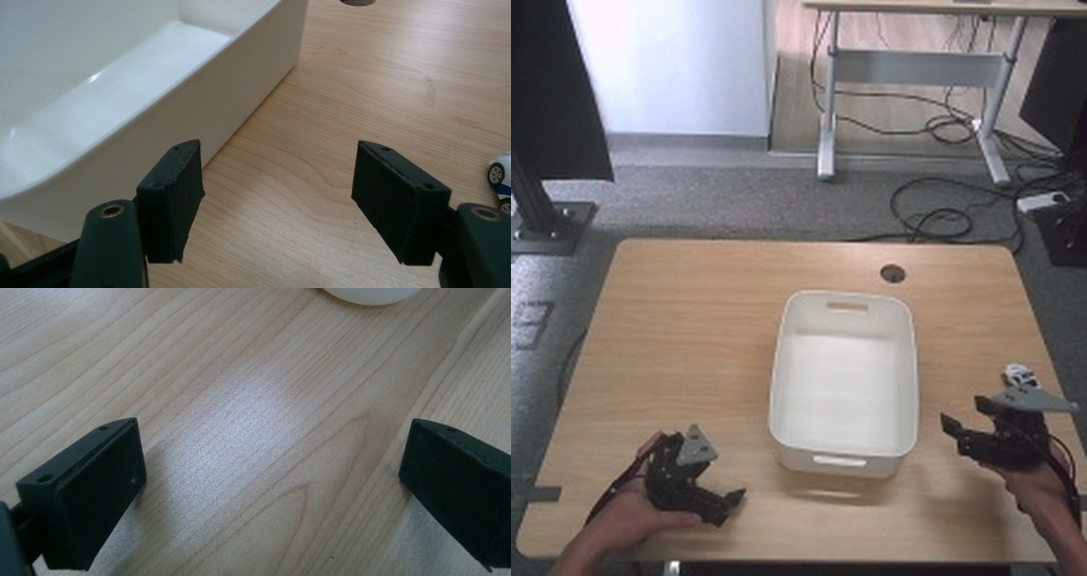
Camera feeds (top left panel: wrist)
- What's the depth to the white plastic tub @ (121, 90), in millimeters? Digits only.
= 265
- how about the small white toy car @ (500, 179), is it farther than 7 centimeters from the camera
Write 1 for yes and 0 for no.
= 1
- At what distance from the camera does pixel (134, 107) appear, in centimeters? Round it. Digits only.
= 25
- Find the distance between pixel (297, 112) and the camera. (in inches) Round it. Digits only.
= 9
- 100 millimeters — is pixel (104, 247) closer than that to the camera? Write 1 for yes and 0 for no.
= 1
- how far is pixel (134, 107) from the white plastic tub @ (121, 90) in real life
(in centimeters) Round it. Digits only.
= 3
